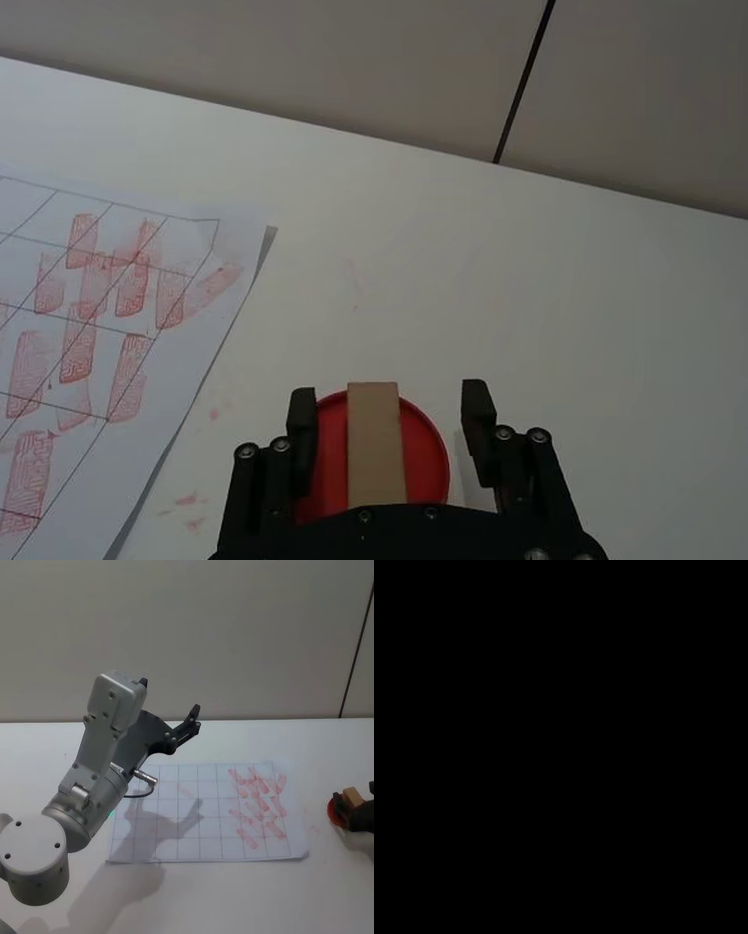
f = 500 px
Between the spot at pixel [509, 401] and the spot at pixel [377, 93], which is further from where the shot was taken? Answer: The spot at pixel [377, 93].
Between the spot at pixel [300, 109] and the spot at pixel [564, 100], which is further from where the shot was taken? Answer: The spot at pixel [300, 109].
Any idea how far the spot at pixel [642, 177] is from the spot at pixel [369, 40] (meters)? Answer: 0.197 meters.
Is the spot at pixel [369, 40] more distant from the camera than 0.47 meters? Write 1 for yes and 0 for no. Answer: 0
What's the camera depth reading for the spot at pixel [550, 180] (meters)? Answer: 0.311 meters.
